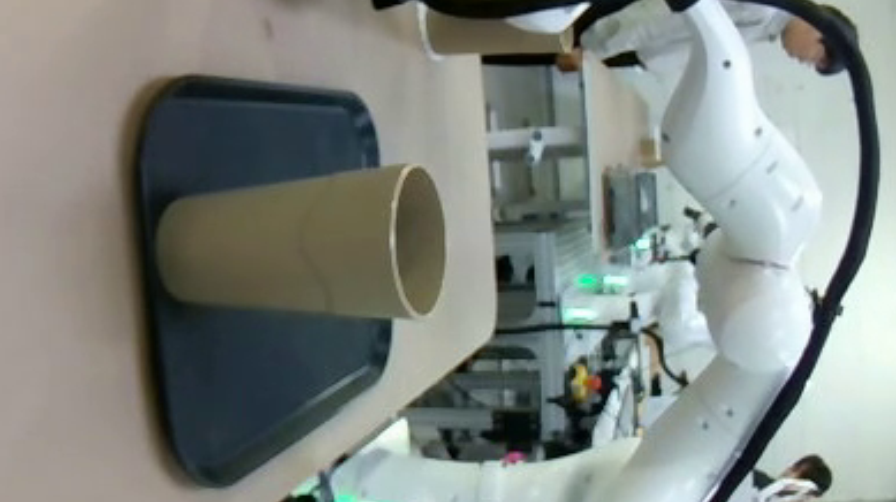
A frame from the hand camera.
What length does the cup at (348, 242) have in cm? Return JSON.
Answer: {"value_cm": 17.3}
Is the cup at (348, 242) more than 4 cm wide, edge to edge? Return JSON.
Answer: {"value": true}
